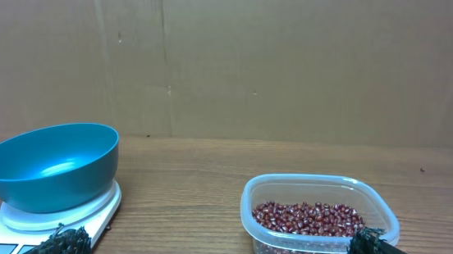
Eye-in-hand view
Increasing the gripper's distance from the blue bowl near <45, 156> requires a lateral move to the right.
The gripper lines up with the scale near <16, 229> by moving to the left.
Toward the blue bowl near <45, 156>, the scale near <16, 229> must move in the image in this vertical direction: up.
